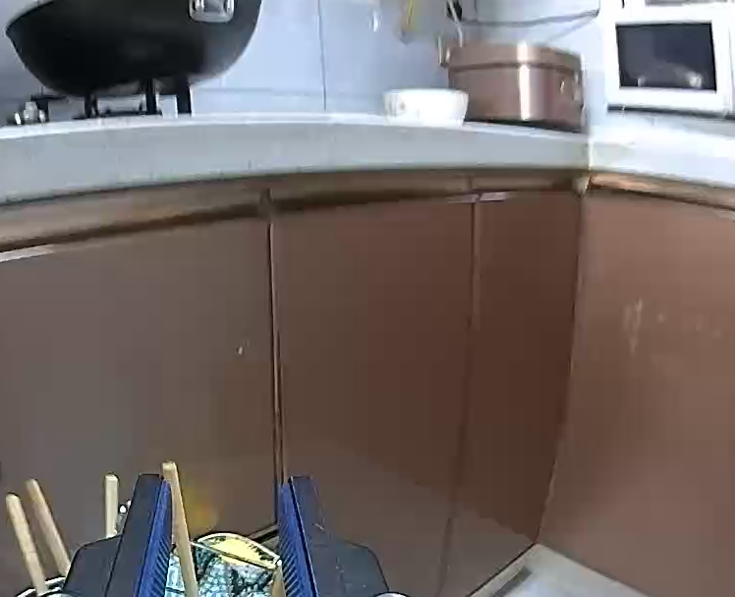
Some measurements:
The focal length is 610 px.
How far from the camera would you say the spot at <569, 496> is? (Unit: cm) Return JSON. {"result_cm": 100.8}
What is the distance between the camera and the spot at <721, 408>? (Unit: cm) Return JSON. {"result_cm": 79.1}
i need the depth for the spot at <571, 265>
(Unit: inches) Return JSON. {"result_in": 36.0}
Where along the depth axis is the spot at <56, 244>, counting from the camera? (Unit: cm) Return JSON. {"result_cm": 36.3}
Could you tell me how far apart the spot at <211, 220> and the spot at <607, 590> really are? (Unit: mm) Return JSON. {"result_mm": 961}
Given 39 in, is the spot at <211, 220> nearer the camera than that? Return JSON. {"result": true}
